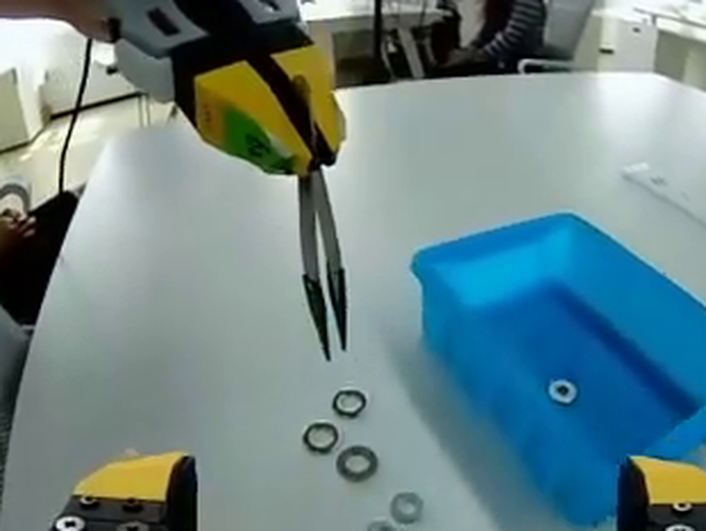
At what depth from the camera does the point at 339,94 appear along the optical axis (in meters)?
0.745

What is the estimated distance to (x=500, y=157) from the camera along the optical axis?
497 mm

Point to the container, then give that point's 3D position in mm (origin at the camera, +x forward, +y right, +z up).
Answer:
(502,400), at (206, 67, -63)

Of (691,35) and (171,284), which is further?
(691,35)

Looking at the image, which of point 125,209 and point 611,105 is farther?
point 611,105

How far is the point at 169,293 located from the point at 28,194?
2.965ft

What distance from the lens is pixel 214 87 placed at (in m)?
0.146

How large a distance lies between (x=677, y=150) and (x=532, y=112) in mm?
218

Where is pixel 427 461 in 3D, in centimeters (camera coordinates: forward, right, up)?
(20.9, 3.3, -9.2)

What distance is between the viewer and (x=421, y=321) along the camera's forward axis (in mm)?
291

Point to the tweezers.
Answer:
[323, 264]

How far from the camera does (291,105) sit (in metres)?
0.158

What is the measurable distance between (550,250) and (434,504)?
18.0 centimetres

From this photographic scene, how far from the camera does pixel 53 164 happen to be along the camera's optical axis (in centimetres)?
278.6

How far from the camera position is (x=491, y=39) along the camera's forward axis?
1949mm

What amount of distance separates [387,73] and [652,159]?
197.4 centimetres

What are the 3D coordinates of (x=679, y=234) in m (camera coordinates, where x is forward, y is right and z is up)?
(0.349, 0.284, 0.025)

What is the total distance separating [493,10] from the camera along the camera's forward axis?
187.7 cm

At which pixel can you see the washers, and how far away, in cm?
[357,461], 21.2 cm

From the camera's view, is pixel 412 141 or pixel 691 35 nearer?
pixel 412 141
